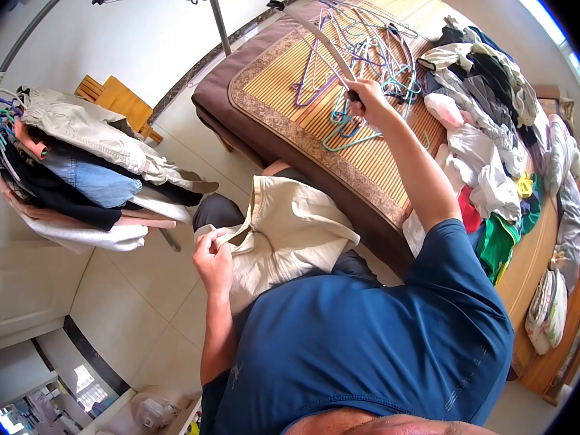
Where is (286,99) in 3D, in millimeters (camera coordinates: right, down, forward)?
(-5, -294, 504)

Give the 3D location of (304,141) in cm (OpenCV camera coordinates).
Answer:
(3.6, -17.5, 49.5)

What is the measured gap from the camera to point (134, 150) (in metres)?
0.364

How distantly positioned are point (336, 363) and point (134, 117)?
111.2 cm

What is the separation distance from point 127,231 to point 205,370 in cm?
36.8

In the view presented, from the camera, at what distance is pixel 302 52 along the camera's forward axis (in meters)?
0.503

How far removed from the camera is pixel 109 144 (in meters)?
0.303

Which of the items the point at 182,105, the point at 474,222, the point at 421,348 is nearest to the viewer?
the point at 421,348

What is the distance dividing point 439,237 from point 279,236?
351 millimetres

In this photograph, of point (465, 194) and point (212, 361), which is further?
point (465, 194)

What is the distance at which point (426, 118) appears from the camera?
1.624 feet

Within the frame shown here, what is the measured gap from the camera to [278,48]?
50.5 centimetres

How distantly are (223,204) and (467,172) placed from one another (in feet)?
2.164

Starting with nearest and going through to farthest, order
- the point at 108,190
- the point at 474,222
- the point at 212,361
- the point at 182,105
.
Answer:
the point at 108,190, the point at 212,361, the point at 474,222, the point at 182,105

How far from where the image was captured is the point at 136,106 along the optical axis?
2.358 feet

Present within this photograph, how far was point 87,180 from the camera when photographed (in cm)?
26.1

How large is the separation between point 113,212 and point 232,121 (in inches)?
13.91

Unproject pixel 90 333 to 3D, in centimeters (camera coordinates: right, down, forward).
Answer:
(-125.6, 74.7, 83.1)

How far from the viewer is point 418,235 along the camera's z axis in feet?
1.478

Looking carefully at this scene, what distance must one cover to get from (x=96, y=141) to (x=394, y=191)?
0.621 m

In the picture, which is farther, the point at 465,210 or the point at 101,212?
the point at 465,210

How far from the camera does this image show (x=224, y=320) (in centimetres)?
39.0
